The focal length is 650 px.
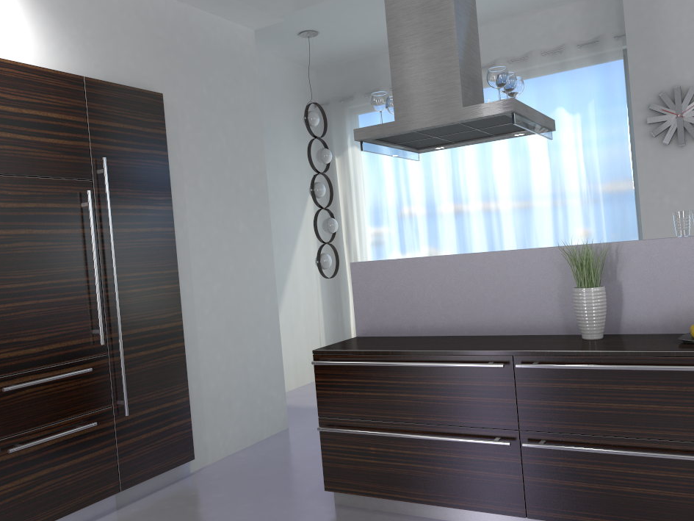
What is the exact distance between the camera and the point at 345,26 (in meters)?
6.15

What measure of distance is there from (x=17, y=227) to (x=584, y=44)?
16.3 ft

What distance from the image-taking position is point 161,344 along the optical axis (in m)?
4.10

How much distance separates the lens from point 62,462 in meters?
3.47

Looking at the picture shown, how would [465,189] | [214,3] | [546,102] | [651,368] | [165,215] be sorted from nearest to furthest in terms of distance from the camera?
[651,368]
[165,215]
[214,3]
[546,102]
[465,189]

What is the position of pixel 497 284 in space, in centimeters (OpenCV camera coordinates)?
(80, 13, 345)

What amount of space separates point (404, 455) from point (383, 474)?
0.17 metres

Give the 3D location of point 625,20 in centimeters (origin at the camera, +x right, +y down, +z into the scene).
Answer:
(244, -211, 568)

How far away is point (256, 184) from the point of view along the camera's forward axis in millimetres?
5112

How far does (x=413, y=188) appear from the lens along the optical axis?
6.91 meters

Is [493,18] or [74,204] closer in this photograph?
[74,204]

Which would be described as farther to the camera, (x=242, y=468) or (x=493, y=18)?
(x=493, y=18)

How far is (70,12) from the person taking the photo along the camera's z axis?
376cm

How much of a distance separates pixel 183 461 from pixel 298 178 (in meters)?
3.68

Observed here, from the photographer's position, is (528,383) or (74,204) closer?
(528,383)

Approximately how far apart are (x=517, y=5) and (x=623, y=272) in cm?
375

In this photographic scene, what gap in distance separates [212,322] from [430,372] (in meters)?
1.97

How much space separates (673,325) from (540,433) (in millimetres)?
818

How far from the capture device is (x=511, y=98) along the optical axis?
11.2 ft

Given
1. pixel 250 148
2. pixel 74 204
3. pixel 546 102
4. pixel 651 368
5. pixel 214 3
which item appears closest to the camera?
pixel 651 368

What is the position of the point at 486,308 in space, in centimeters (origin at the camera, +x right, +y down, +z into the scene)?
(75, 26, 349)

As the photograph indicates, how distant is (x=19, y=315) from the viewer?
3.32 m

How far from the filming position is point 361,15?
5917 mm
